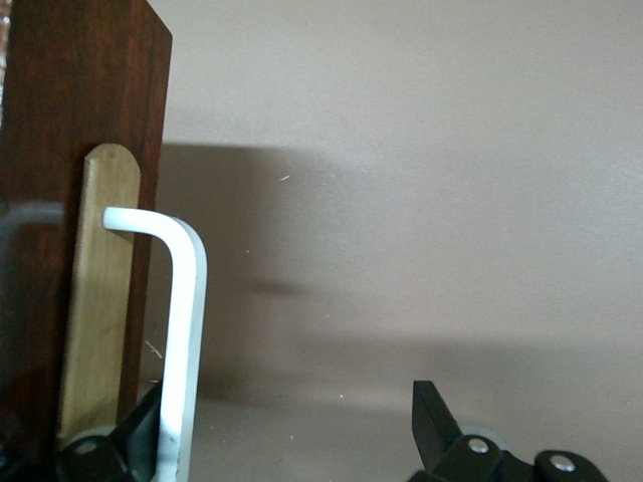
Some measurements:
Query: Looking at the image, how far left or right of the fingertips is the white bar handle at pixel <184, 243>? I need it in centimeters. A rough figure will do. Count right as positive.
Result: -3
